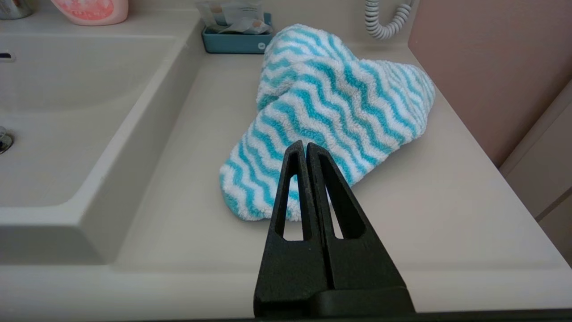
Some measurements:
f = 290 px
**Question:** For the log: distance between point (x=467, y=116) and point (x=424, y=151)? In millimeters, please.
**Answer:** roughly 381 millimeters

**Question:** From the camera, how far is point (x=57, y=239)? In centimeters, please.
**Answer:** I'd estimate 21.1 centimeters.

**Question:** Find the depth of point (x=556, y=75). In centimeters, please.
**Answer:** I'd estimate 54.1 centimeters.

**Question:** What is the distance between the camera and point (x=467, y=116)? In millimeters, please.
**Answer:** The depth is 613 millimeters.

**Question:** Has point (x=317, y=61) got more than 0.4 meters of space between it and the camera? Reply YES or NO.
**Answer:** NO

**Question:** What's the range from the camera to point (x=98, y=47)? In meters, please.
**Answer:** About 0.410 meters from the camera.

